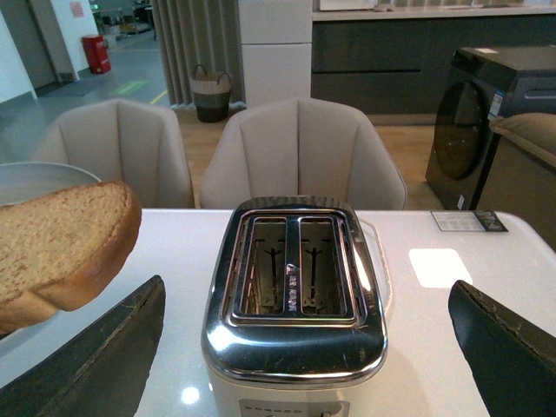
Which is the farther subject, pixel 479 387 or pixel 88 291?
pixel 88 291

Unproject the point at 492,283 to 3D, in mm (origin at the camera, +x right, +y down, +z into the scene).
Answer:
(360, 119, 576)

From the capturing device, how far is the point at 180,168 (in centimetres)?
87.7

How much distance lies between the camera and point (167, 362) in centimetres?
45.9

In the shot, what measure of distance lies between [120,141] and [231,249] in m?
0.755

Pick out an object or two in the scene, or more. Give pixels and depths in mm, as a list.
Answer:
- toaster (295, 287): 307 mm

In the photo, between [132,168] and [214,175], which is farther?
[132,168]

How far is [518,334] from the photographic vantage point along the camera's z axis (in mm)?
75

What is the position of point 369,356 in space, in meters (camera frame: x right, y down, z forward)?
(0.067, 0.105, 0.252)

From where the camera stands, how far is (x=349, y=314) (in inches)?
11.16

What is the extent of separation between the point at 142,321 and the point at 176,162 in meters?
0.839

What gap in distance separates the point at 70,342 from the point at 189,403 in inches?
15.87

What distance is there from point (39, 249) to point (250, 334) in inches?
6.09

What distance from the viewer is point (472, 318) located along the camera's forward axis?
0.089 metres

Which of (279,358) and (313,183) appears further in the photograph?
(313,183)

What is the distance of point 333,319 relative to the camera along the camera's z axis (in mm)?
278

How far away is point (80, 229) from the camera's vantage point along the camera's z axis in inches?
7.70

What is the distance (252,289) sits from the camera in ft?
1.069
